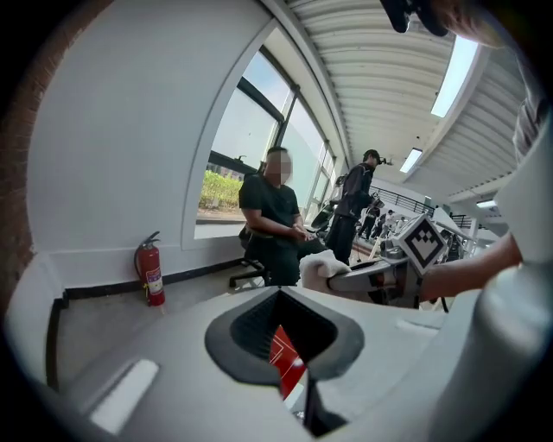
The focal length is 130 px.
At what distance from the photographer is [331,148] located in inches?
125.36

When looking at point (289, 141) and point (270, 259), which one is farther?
point (289, 141)

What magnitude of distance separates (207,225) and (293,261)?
95.8 centimetres

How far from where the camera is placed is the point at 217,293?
0.938 meters

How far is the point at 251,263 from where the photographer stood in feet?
4.660

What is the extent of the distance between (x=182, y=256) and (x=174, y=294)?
298mm

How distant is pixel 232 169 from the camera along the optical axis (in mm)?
1293

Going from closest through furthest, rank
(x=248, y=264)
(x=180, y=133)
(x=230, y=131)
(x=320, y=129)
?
1. (x=180, y=133)
2. (x=230, y=131)
3. (x=248, y=264)
4. (x=320, y=129)

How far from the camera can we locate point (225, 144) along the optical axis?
112.0 cm

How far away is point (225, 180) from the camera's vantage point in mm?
1325

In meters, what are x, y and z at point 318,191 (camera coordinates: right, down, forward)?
(1.094, -0.830, 3.384)

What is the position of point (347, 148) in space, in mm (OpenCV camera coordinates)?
(1900, -2014, 3023)

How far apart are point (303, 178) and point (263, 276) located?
2.116m

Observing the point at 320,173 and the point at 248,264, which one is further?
the point at 320,173

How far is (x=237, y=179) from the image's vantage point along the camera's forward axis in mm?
1429

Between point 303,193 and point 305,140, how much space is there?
1109mm

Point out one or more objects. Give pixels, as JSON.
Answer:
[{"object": "ribbed ceiling", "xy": [381, 70]}]

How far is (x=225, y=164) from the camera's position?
1.197 metres
